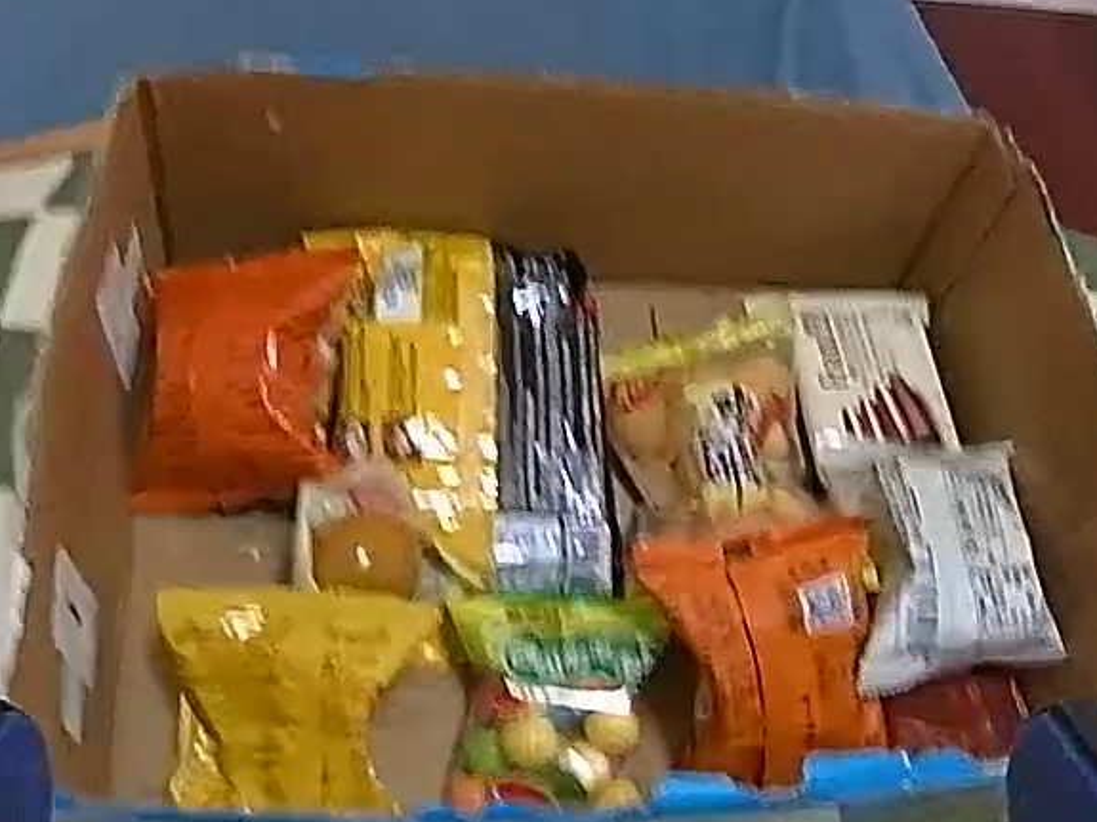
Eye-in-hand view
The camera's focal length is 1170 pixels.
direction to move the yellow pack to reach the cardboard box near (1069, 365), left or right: right
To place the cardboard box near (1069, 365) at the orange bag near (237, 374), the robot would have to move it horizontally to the left in the image.
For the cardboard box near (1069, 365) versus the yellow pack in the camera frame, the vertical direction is up.
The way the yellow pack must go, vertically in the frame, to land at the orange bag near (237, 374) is up.
